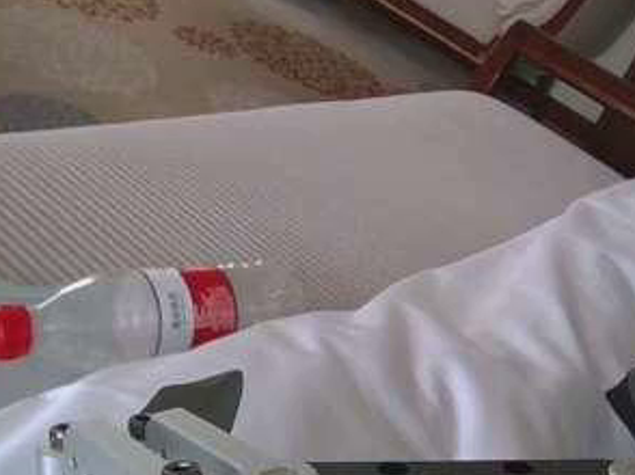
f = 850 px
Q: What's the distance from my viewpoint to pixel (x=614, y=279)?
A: 55.3 cm
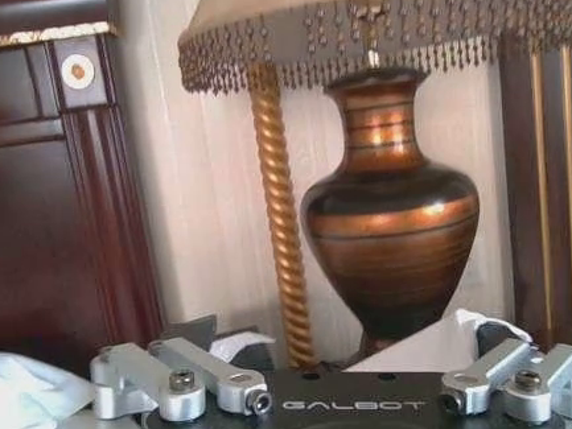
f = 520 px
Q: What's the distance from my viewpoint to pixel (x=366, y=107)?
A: 52.7 cm
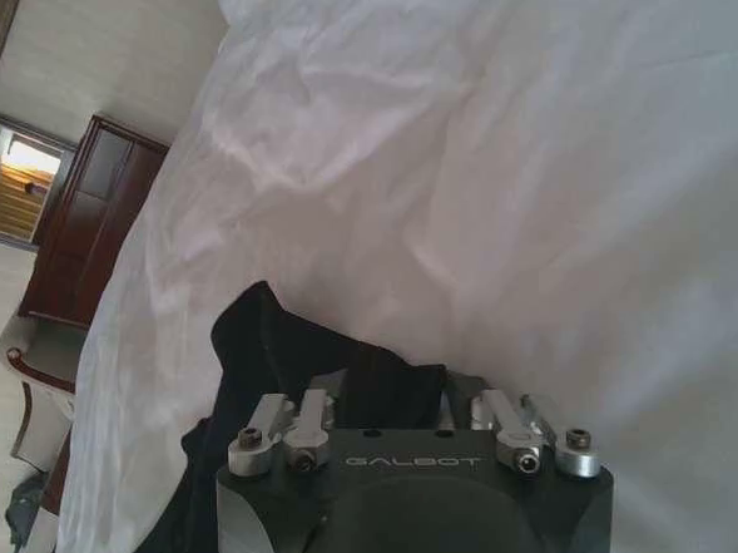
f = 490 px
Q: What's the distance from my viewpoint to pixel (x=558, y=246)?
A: 17.6 cm
